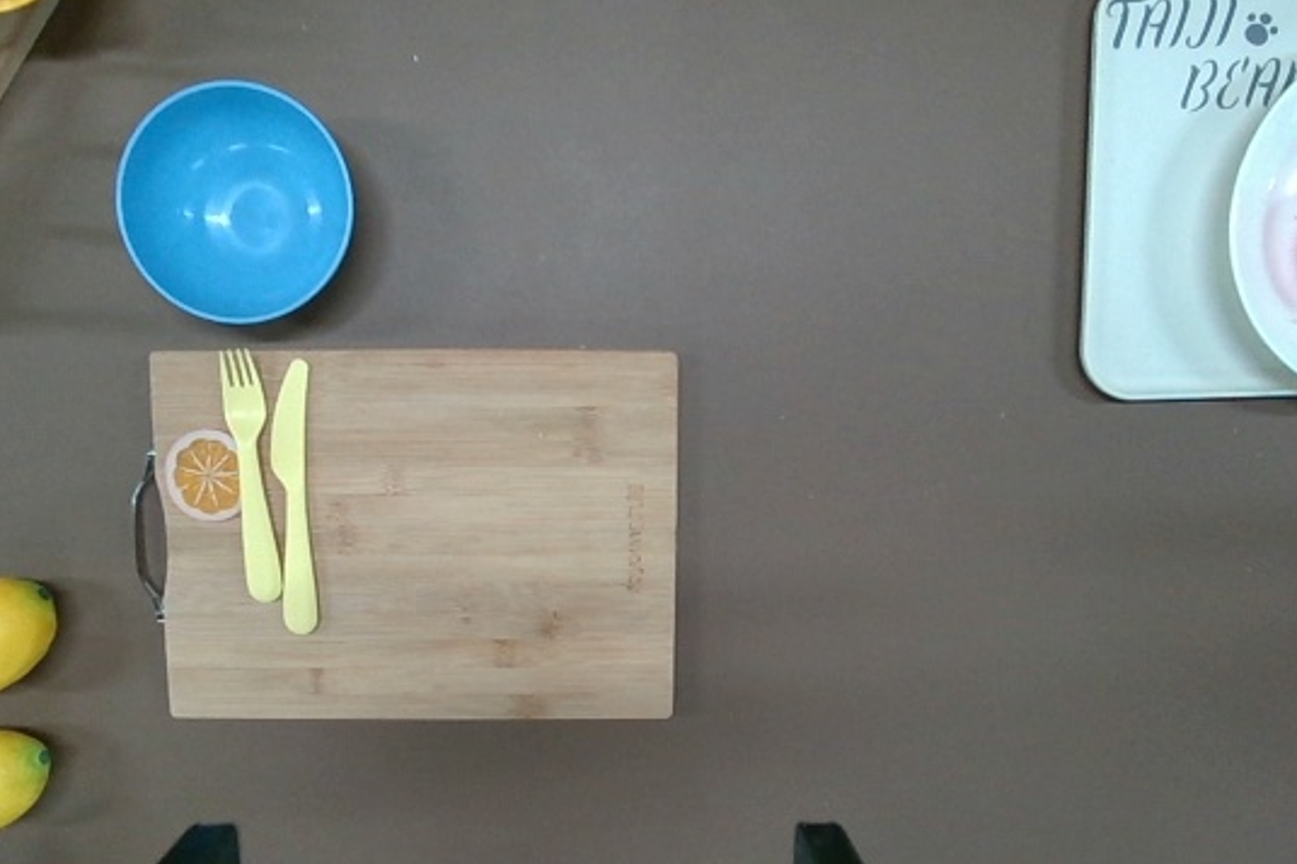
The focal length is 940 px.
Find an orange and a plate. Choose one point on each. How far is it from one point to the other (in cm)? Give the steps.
Orange: pixel (202, 461), depth ≈ 58.2 cm
Plate: pixel (1293, 158), depth ≈ 58.3 cm
Offset in the image plane ≈ 70.8 cm
Depth offset = 58.3 - 58.2 = 0.1 cm
Total distance = sqrt(offset in the image plane^2 + depth offset^2) = sqrt(70.8^2 + 0.1^2) = 70.8 cm
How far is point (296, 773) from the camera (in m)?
0.623
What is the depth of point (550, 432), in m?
0.587
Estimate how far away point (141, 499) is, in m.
0.596
